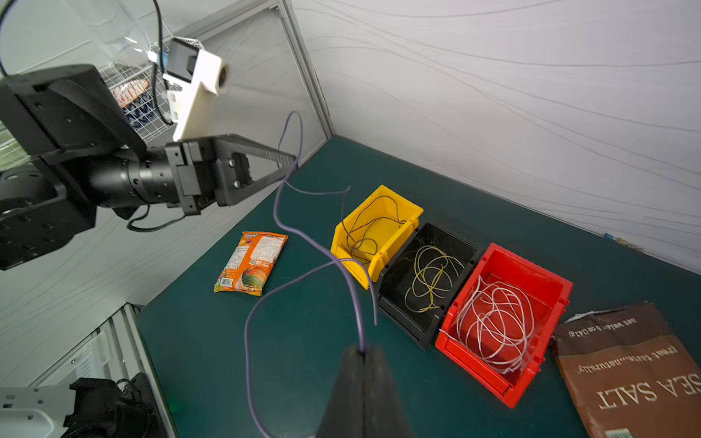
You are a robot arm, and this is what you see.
By how much does the camera's distance to the spot at <452, 91> exceed its distance to the spot at <623, 392>, in centimeters? Round it. Reply in plain English.
That's about 21 centimeters.
How far is the spot at <452, 91> away from the spot at <496, 332>, in centimeters? Round it. Reply in plain English.
Close to 45 centimeters.
As seen in the photo, which lies farther from the camera: the spot at <372, 114> or the spot at <496, 332>? Reply in plain English.
I'd go with the spot at <372, 114>.
What is the depth value of the spot at <561, 26>, in centimeters? Round it. Reply in plain English.
It's 36 centimeters away.
Depth comparison between the spot at <65, 324> and the spot at <424, 366>: which is farther? Reply in plain English.
The spot at <65, 324>, by depth.
Taking depth into account, what's the distance between the spot at <424, 366> and the spot at <372, 114>, in centimeters? Round it. Reply in plain English.
Just about 63 centimeters.
